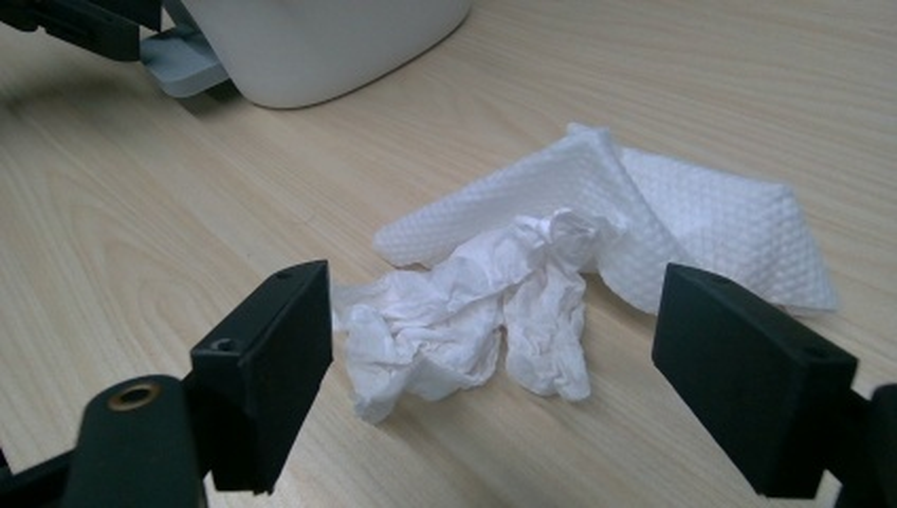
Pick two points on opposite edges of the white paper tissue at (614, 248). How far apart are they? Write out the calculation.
Real size ≈ 15.8 cm
Endpoints: (348, 343), (786, 187)
Apparent size = √((786 - 348)² + (343 - 187)²) = 465 px
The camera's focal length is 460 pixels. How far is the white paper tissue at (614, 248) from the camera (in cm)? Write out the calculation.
Distance from the camera = focal length × real size / apparent size = 460 × 15.8 / 465 = 15.6 cm
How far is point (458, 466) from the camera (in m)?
0.146
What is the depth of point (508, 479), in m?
0.142
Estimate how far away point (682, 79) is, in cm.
25.1
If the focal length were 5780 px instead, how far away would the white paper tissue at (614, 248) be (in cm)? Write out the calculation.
Distance from the camera = focal length × real size / apparent size = 5780 × 15.8 / 465 = 196.4 cm
